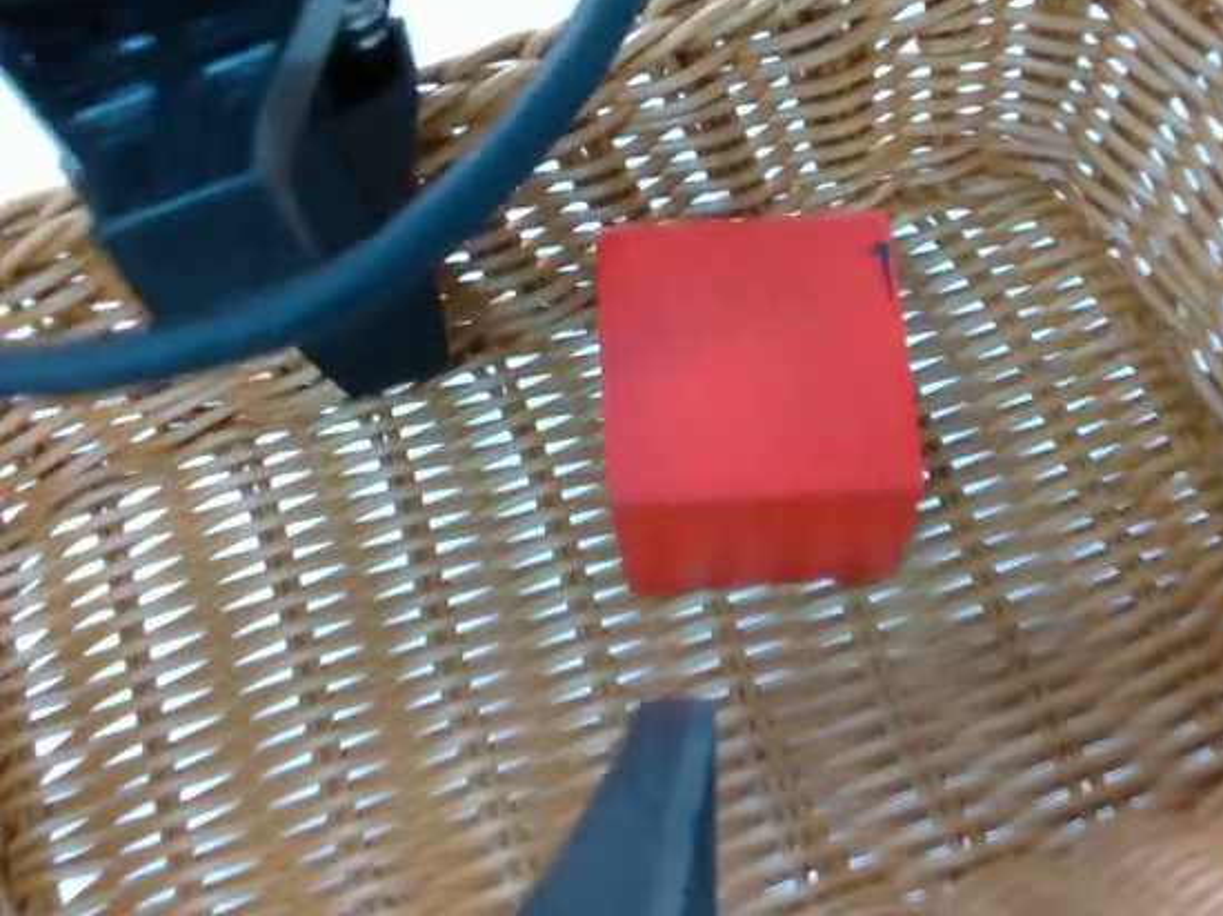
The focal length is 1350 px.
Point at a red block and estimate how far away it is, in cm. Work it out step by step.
Position in the image: (759, 392)
Edge pixels: (606, 411), (912, 394)
Apparent size = √((912 − 606)² + (411 − 394)²) = 306 px
Physical size ≈ 5.3 cm
Distance = focal length × physical size / apparent size = 1350 × 5.3 / 306 = 23.4 cm
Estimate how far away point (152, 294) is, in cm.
16.9
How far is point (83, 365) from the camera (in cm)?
16.2
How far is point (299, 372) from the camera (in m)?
0.298
